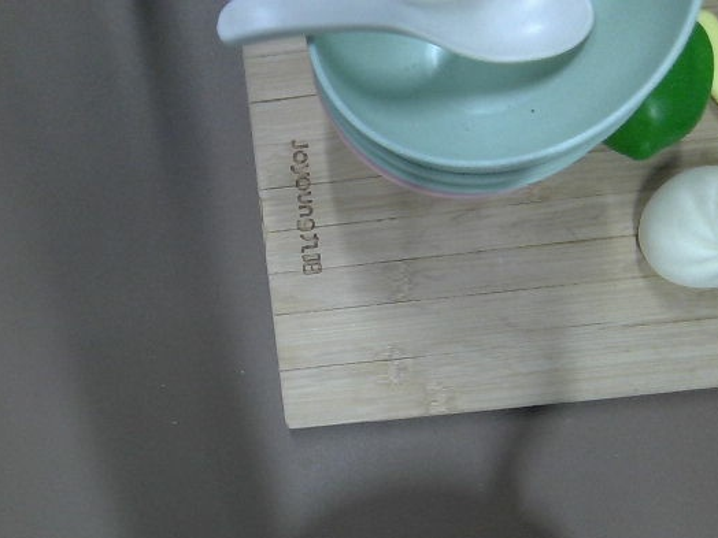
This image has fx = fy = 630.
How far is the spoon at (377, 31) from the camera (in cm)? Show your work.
Actual span ~ 14.6 cm
Edge pixels: (218, 31), (589, 31)
Span in the image = 589 - 218 = 371 px
Distance from the camera = focal length * actual span / span in the image = 630 * 14.6 / 371 = 24.8 cm
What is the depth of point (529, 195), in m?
0.329
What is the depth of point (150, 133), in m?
0.351
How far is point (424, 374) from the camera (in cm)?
34.2
